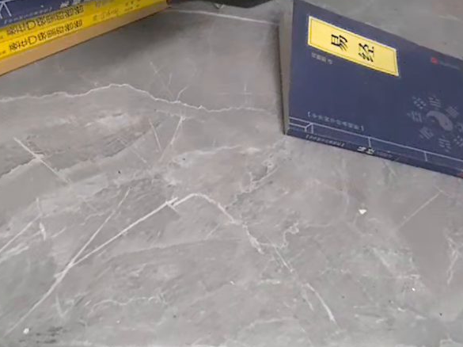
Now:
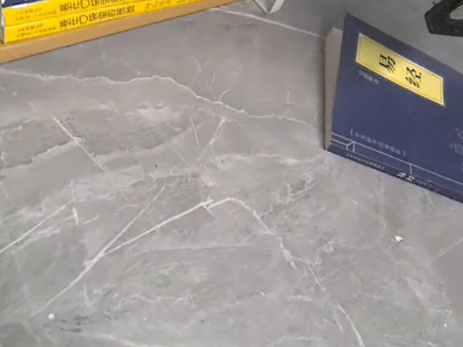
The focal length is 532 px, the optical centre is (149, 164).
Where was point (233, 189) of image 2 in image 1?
[196, 185]
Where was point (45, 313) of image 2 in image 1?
[20, 328]
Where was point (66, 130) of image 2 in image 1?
[27, 149]
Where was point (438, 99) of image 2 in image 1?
[393, 70]
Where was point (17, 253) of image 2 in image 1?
out of view
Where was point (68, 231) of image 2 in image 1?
[37, 247]
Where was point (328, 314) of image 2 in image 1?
[297, 294]
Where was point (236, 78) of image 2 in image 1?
[192, 75]
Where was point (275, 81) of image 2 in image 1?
[232, 74]
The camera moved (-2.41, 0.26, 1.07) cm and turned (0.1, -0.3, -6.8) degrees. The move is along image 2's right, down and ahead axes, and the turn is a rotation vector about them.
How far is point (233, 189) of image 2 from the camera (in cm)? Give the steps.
Match in image 1: (196, 185)
Lens distortion: small
Corrected for the turn = (196, 185) rotated by (-0.1, 0.3, 6.8) degrees = (196, 192)
Parallax in x = 196 − 233 = -37 px
Pixels from centre = 196 − 149 = 47 px
Depth = (focal length × move right − pixels from centre × move ahead) ÷ parallax = (532 × (-2.41) − 47 × 1.07) ÷ (-37) = (-1282.12 − 50.29) ÷ (-37) = -1332.41 ÷ (-37) = 36.0 cm
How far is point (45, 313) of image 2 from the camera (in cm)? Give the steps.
Match in image 1: (20, 328)
Lens distortion: small, but non-square pixels can throw off triangulation
Depth by eye ≈ 28.7 cm
